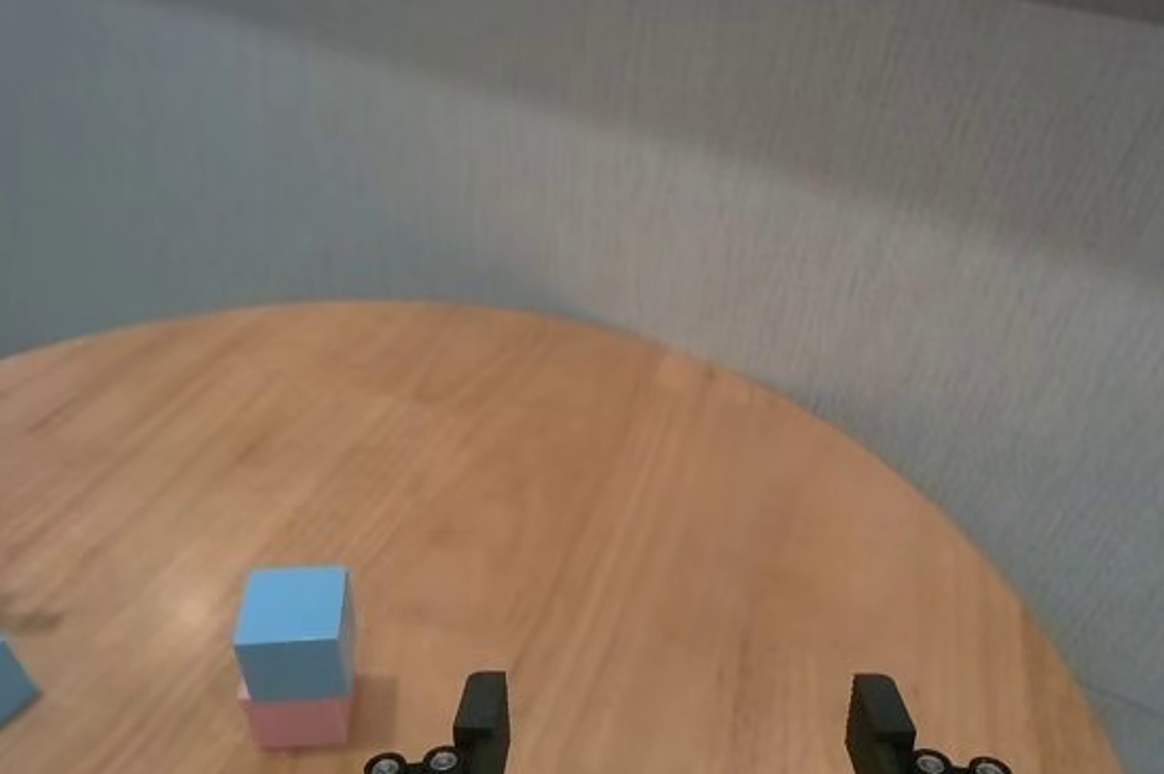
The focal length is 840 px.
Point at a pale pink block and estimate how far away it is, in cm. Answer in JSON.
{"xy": [278, 724], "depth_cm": 27.2}
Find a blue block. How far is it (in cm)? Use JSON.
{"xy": [297, 629], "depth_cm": 24.7}
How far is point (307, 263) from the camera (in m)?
0.62
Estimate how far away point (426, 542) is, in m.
0.36
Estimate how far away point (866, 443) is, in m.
0.47
